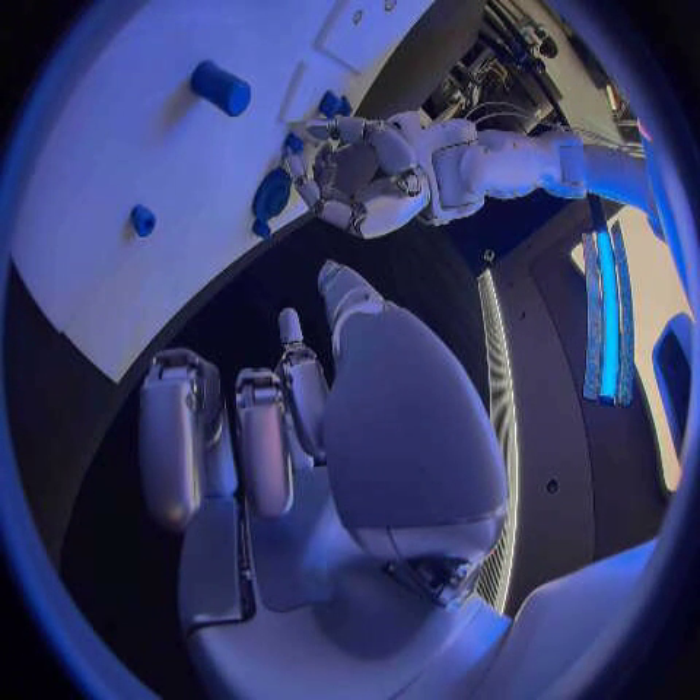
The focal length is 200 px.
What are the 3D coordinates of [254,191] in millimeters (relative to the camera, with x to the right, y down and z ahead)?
(-104, -146, 184)

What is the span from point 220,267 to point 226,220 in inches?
2.48

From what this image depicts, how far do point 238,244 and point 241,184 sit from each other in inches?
3.12

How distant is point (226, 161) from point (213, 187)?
0.88 inches

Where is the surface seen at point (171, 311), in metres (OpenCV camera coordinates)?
(-0.198, -0.035, 0.171)

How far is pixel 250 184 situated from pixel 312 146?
0.322 feet

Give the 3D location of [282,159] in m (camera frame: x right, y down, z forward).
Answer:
(-0.074, -0.180, 0.183)

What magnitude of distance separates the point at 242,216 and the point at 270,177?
0.050 m

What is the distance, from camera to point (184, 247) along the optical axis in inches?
5.54

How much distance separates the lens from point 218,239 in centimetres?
18.3

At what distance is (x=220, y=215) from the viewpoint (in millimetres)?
162

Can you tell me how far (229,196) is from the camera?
155 mm

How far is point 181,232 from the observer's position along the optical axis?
5.02 inches

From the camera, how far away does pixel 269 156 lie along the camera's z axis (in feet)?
0.534

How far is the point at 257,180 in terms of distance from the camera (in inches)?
6.88

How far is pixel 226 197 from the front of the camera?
0.502 ft

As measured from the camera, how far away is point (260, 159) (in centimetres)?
15.5
